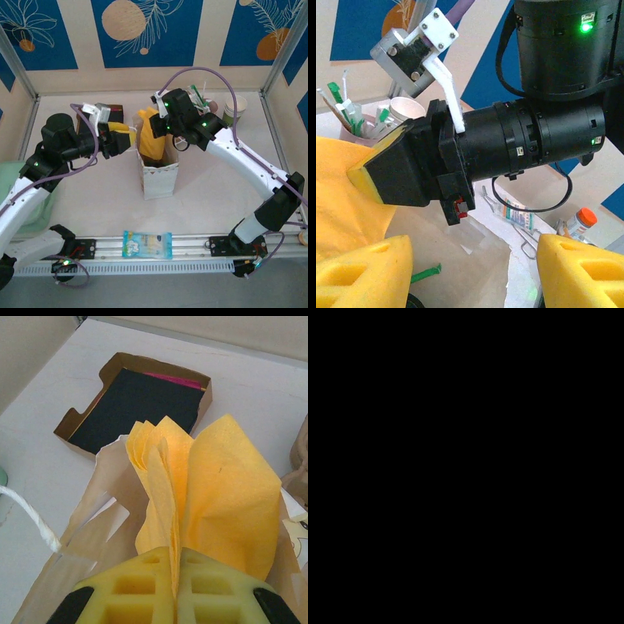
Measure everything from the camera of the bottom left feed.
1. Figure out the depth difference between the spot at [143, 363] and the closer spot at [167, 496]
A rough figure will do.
400 mm
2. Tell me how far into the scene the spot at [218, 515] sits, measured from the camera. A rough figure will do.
122 mm
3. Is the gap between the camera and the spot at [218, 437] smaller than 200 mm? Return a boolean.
True
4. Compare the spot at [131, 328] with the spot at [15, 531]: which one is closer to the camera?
The spot at [15, 531]
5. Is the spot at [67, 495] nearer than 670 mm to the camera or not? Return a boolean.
True
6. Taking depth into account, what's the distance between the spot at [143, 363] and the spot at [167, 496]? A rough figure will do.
454 mm
